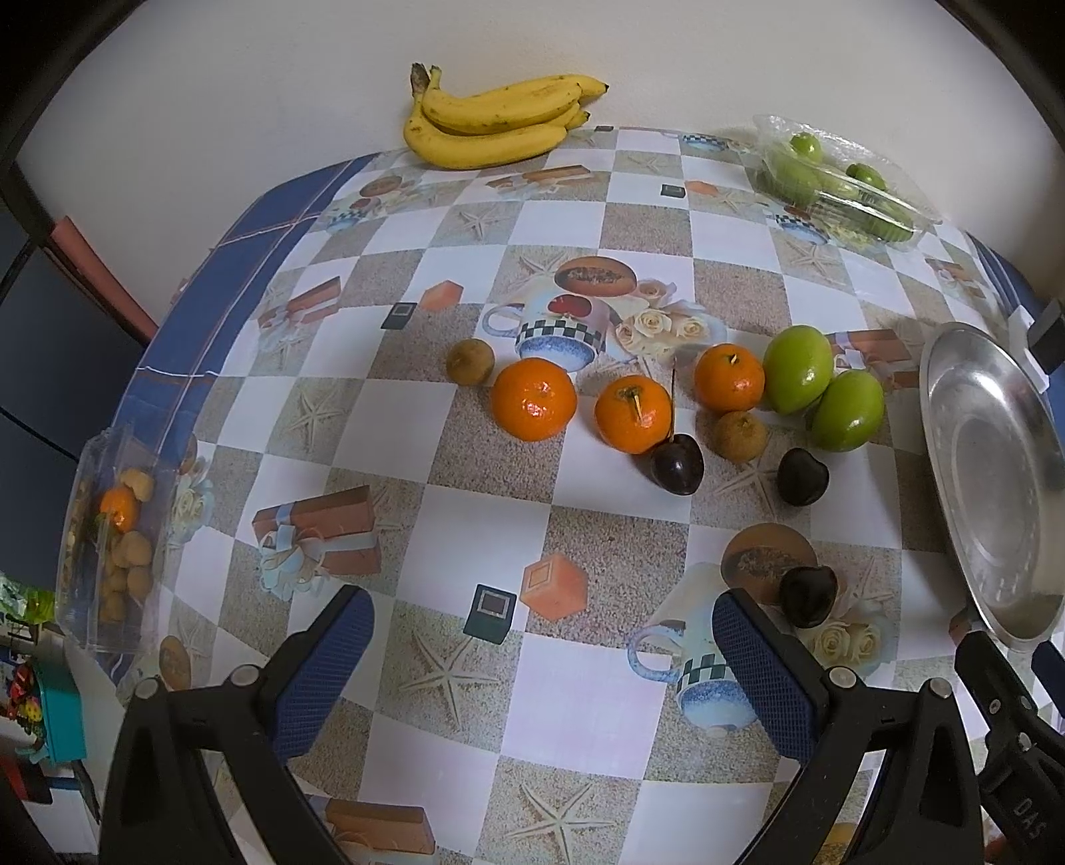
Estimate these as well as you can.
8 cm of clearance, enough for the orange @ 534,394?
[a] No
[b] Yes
[b]
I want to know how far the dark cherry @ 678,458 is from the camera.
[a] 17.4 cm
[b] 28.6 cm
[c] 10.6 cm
[a]
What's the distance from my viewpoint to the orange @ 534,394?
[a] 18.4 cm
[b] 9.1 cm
[a]
